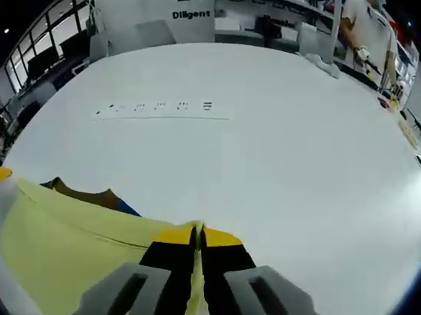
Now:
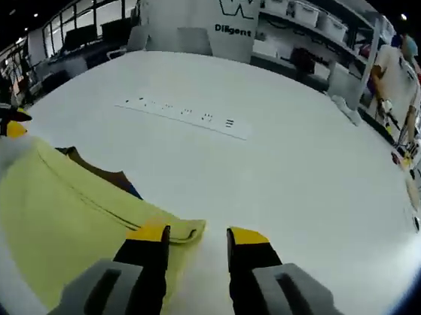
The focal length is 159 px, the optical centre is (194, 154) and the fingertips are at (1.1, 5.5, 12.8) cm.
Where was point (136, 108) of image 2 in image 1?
[110, 117]
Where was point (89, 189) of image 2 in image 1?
[83, 218]
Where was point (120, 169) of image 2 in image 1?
[107, 187]
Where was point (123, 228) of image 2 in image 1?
[125, 250]
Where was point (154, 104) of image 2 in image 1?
[125, 107]
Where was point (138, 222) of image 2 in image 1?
[138, 241]
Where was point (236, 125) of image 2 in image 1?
[215, 105]
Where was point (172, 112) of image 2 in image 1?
[145, 110]
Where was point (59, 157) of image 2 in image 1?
[47, 193]
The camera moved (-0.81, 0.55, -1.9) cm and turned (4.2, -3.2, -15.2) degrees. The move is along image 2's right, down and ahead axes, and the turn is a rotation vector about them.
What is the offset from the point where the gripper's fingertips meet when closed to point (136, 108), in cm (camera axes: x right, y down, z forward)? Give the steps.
In image 1: (110, 117)
Lens distortion: too large to triangulate
Depth ≈ 30.2 cm
Right of the camera ≈ -11.8 cm
Down from the camera ≈ -9.5 cm
From the fingertips = (right, down, depth) − fingertips = (-11.8, -9.5, 30.2) − (1.1, 5.5, 12.8) = (-12.9, -15.0, 17.4) cm
Between the fingers? no
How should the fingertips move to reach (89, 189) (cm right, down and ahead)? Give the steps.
In image 1: (83, 218)
Lens distortion: too large to triangulate
Depth ≈ 16.4 cm
Right of the camera ≈ -13.1 cm
Down from the camera ≈ 4.3 cm
From the fingertips = (right, down, depth) − fingertips = (-13.1, 4.3, 16.4) − (1.1, 5.5, 12.8) = (-14.2, -1.2, 3.6) cm
Between the fingers? no
